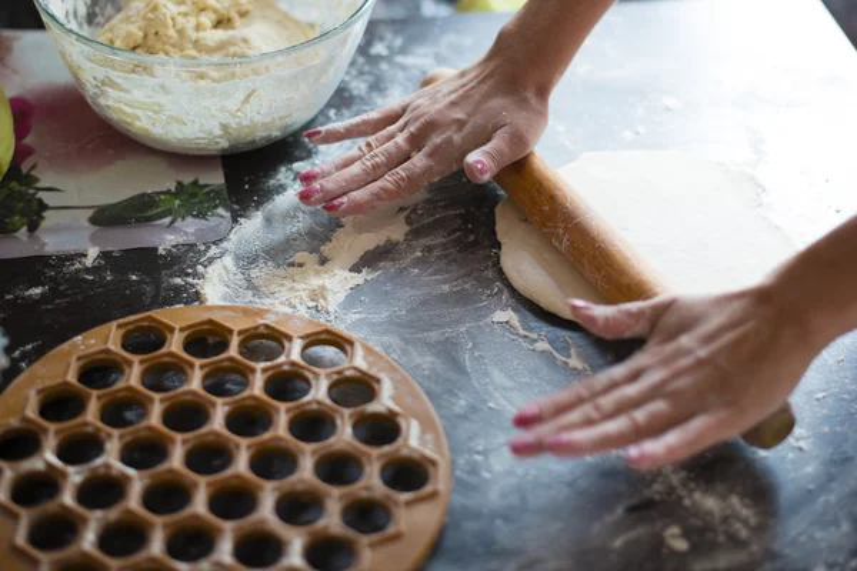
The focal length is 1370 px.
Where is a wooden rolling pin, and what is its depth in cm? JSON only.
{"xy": [597, 250], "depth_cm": 80.8}
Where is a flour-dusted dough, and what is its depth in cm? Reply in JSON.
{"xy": [656, 223], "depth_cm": 86.3}
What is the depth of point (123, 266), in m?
0.84
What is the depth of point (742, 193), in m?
0.89
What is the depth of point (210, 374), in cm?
76.3
